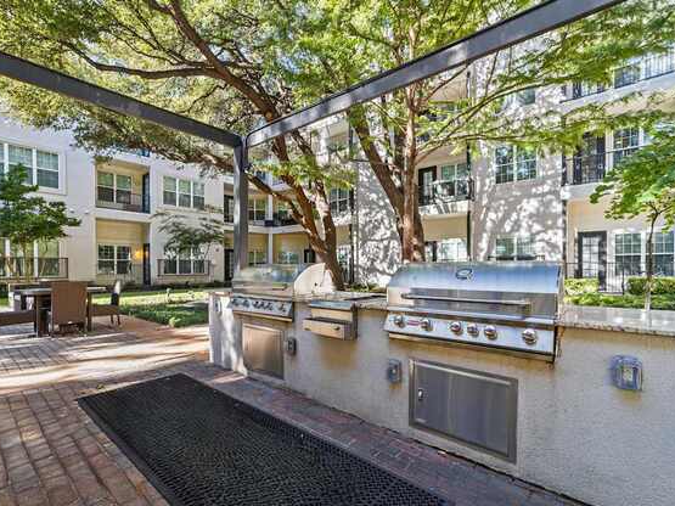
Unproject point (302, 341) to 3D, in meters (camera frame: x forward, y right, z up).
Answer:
(4.18, -0.40, -1.03)

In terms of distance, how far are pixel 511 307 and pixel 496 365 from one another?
0.48 m

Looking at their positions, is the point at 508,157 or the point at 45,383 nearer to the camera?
the point at 45,383

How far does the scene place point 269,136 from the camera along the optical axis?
17.8 feet

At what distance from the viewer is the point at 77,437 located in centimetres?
332

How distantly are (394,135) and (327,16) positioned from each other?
4244 mm

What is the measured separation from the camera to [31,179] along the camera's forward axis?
660 inches

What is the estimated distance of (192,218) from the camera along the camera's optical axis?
23.0m

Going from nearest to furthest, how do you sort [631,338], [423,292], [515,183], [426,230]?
[631,338] → [423,292] → [515,183] → [426,230]

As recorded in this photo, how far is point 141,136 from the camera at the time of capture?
412 inches

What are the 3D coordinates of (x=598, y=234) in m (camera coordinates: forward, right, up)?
(12.18, 9.40, 0.67)

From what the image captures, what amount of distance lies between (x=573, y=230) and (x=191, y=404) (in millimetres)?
13665

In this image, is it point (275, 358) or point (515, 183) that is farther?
point (515, 183)

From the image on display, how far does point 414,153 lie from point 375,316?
16.6 ft

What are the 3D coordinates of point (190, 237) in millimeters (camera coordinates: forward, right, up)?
(15449, -6200, 641)

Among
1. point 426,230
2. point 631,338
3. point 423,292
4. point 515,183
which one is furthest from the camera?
point 426,230

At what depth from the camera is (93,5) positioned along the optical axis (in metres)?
7.08

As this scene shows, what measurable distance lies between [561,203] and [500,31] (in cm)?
1105

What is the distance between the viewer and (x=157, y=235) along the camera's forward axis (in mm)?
21294

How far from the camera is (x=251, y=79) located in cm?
927

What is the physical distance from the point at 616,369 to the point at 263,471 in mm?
2550

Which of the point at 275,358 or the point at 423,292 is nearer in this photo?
the point at 423,292

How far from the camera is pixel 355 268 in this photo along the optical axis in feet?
57.8
